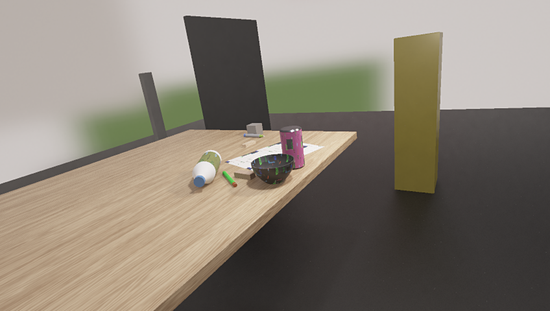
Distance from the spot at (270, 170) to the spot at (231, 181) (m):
0.143 m
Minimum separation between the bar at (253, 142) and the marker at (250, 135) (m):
0.077 m
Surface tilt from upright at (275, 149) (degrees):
90 deg
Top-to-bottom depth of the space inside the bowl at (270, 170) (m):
0.052 m
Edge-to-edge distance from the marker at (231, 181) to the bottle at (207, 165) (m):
0.016 m
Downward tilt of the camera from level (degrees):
18 deg
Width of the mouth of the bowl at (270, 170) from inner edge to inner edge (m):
0.117 m
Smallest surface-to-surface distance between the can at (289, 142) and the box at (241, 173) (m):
0.097 m
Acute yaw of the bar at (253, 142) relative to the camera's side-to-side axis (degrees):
54 deg
